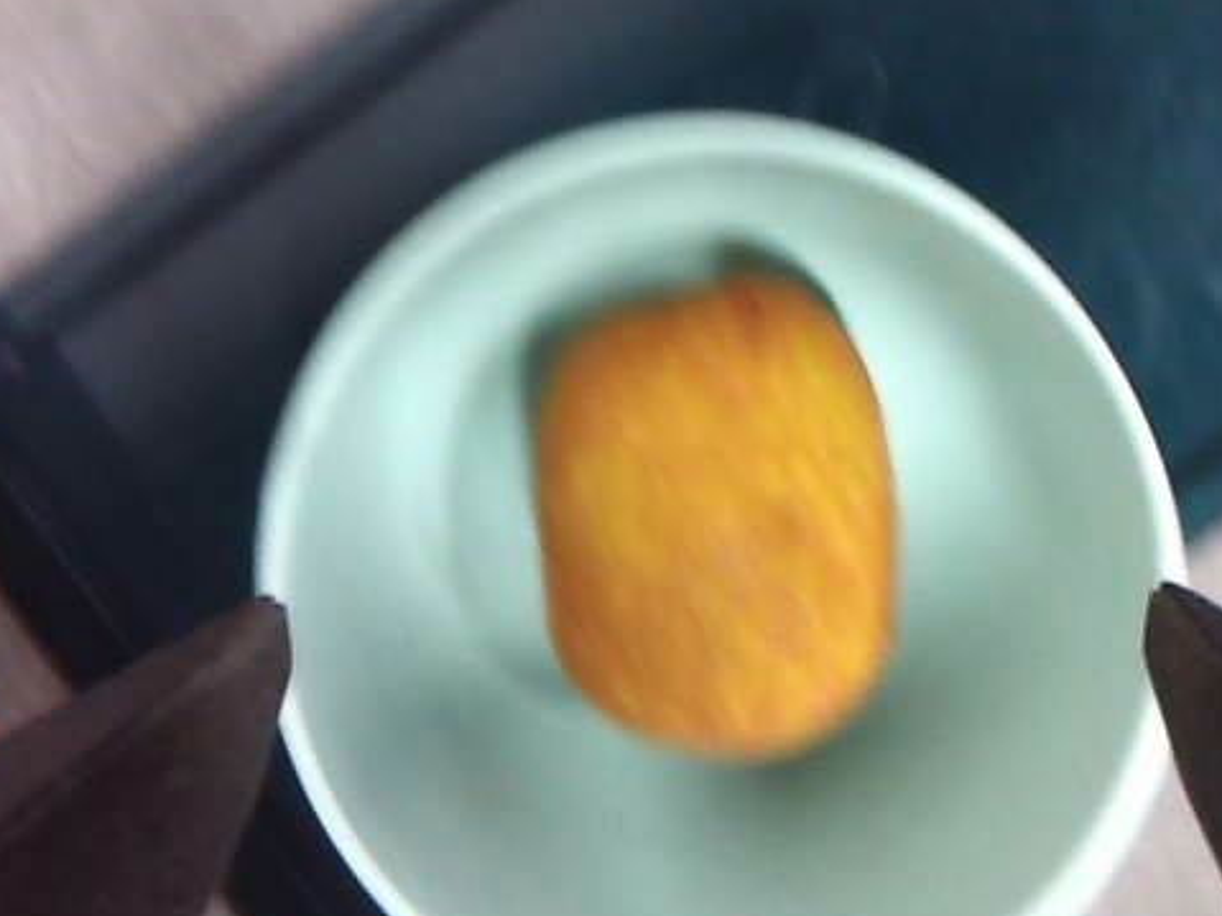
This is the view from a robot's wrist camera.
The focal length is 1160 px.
Before I do anything, I need to know how wide the golden fruit at x=710, y=514 is. Report lengths in millimeters. Roughly is fine. Tell me briefly. Somewhere near 55 millimetres.
